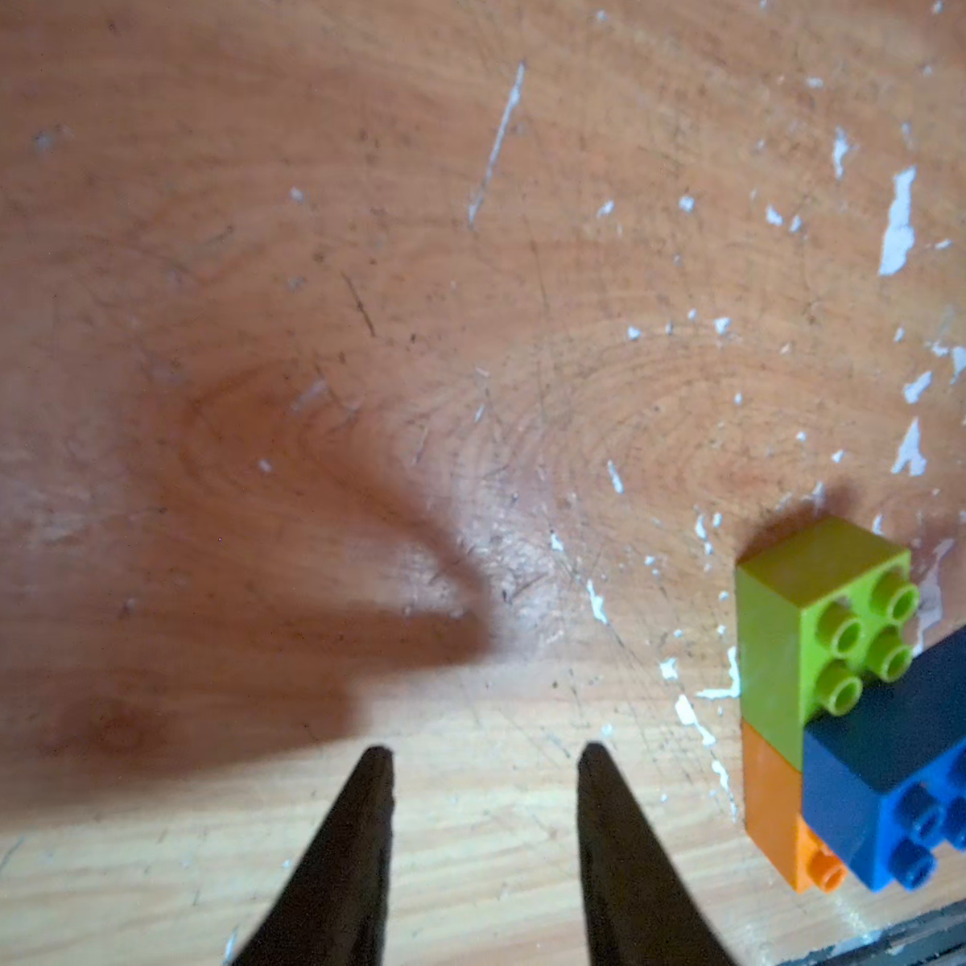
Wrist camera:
**Question:** Which direction, right or left, gets the blue brick @ x=939, y=742 over to the orange brick @ x=794, y=850?
**Answer:** Left

**Question:** Is the green brick @ x=827, y=592 within 60 mm of the gripper fingertips along a straight line? Write 1 for yes and 0 for no.
**Answer:** 0

**Question:** For reaching the blue brick @ x=939, y=742, does the green brick @ x=827, y=592 go up or down in the picture?
**Answer:** Down

**Question:** Please state whether the green brick @ x=827, y=592 is down or up from the orange brick @ x=794, y=850 in the image frame.
**Answer:** Up

